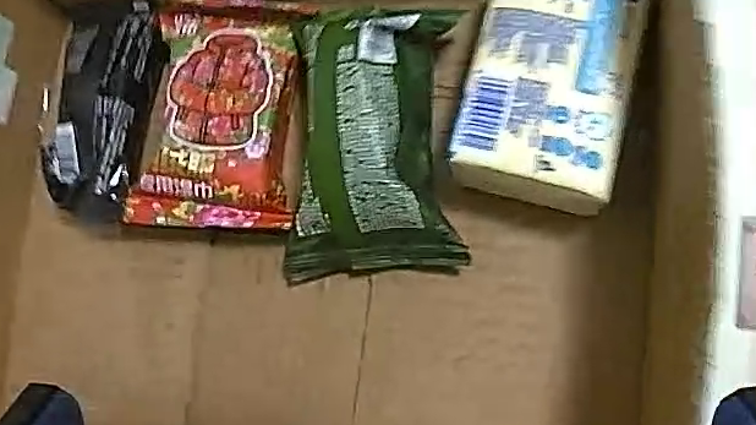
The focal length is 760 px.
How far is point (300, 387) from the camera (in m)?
0.32
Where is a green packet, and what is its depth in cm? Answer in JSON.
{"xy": [371, 141], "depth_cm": 28.8}
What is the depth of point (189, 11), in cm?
35.0
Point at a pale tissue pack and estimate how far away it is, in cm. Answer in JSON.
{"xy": [554, 86], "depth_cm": 27.3}
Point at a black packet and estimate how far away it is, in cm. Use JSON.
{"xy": [102, 110], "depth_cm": 34.4}
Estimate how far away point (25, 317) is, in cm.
36.6
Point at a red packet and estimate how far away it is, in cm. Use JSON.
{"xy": [224, 116], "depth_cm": 32.9}
